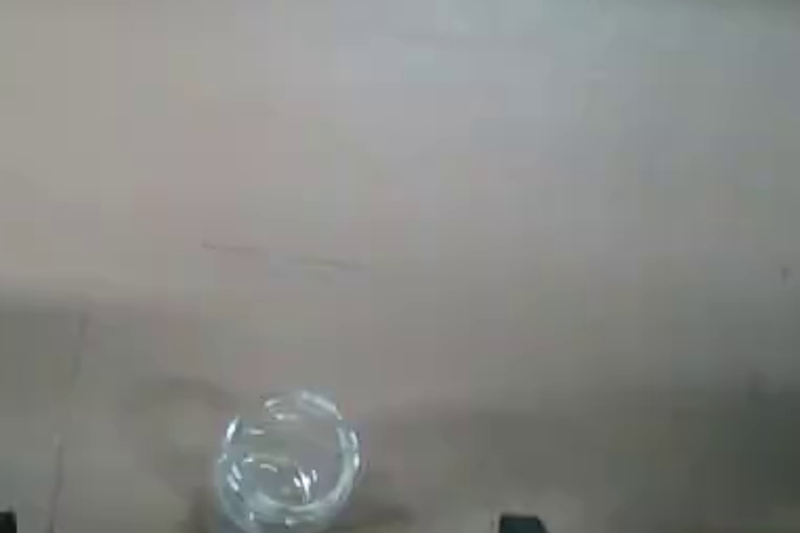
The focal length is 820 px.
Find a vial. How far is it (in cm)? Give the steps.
Position in the image: (286, 466)
Edge pixels: (208, 523), (348, 426)
Size in pixels = sqrt((348 - 208)^2 + (523 - 426)^2) = 170 px
Real size: about 4.2 cm
Distance = focal length * real size / size in pixels = 820 * 4.2 / 170 = 20.3 cm
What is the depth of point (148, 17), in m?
0.260
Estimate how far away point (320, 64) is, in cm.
26.2
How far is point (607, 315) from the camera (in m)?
0.239
